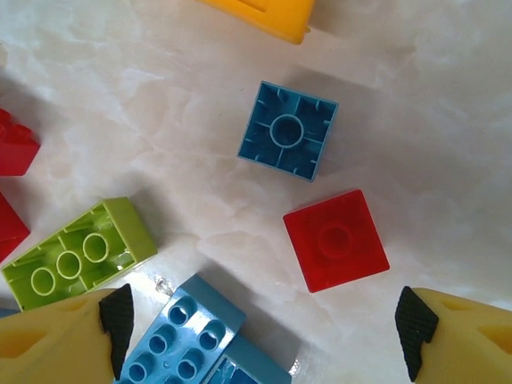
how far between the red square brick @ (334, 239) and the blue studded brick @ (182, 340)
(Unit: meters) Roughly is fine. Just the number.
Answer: 0.08
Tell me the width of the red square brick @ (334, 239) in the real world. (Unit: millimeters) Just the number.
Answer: 32
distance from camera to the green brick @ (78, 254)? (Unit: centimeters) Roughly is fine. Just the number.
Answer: 16
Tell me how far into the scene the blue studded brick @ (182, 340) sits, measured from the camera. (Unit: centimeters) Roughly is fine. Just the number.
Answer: 15
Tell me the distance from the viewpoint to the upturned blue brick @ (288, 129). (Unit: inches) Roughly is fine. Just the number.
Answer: 6
